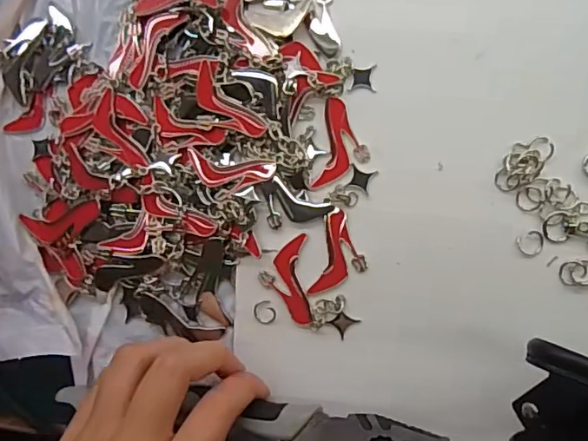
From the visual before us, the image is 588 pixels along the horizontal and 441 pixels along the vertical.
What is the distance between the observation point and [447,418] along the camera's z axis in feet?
0.859

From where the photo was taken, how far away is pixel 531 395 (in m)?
0.214

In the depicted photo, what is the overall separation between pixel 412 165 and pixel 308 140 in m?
0.055

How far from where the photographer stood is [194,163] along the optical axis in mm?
289

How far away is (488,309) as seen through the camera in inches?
10.33

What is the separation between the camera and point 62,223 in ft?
0.990

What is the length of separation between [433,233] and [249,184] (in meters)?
0.098

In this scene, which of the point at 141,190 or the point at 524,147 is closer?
the point at 524,147

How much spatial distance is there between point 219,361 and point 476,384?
12.9cm

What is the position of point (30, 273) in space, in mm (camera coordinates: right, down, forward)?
(-139, 29, 297)

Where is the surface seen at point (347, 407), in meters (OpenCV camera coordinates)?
(0.028, 0.095, 0.265)

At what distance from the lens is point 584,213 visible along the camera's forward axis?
0.251 meters

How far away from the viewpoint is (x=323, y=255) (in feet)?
0.909

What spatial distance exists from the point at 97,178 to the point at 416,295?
0.182 meters

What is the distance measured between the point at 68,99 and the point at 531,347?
10.52 inches

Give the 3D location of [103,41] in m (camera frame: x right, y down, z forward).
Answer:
(-0.102, -0.096, 0.308)

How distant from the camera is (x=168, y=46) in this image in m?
0.295

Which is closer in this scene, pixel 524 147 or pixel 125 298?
pixel 524 147

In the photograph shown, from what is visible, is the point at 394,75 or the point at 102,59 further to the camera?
the point at 102,59

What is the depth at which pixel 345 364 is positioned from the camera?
271 millimetres

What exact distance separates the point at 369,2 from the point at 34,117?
0.633 ft
